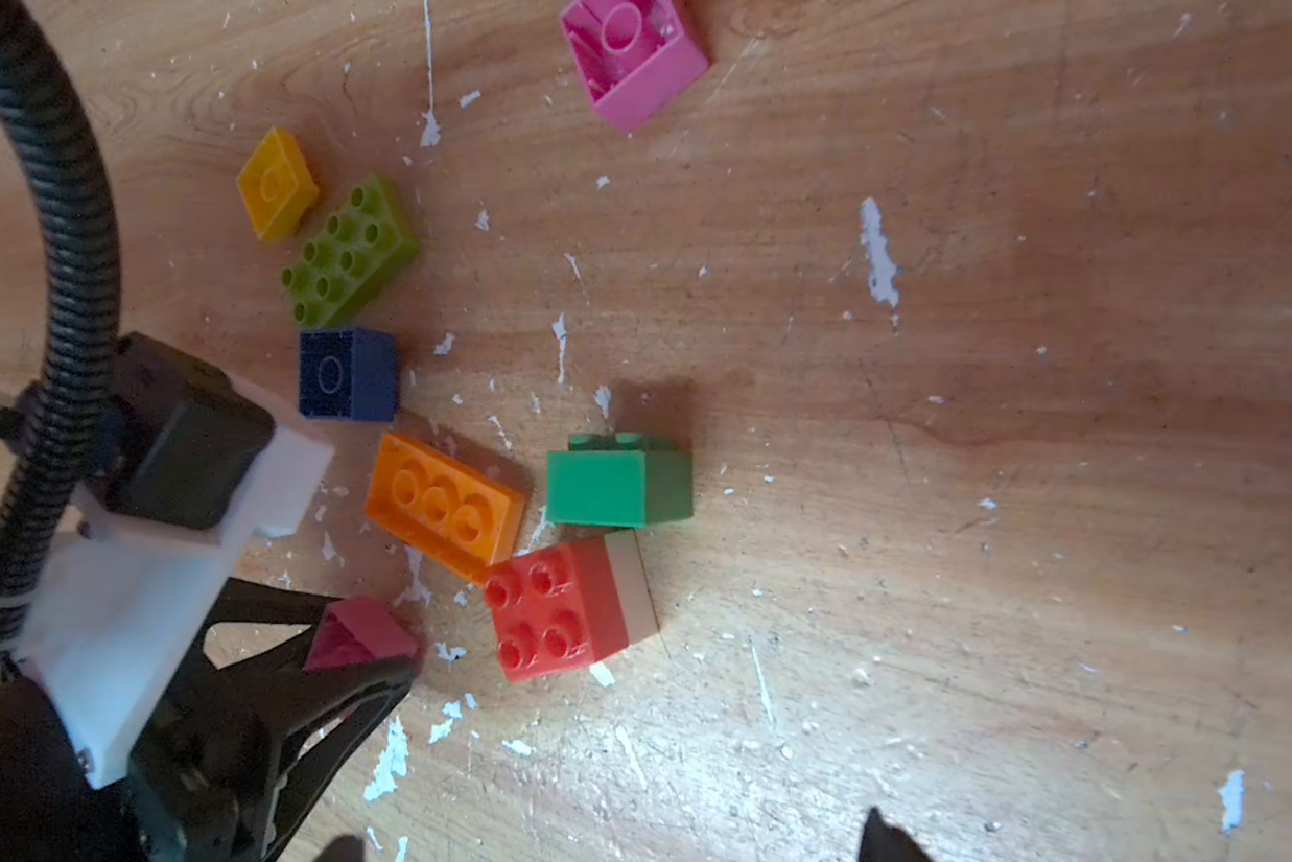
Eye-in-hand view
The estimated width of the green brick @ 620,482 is 0.9 inches.
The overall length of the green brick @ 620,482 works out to 1.6 inches.
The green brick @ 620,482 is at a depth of 7.5 inches.
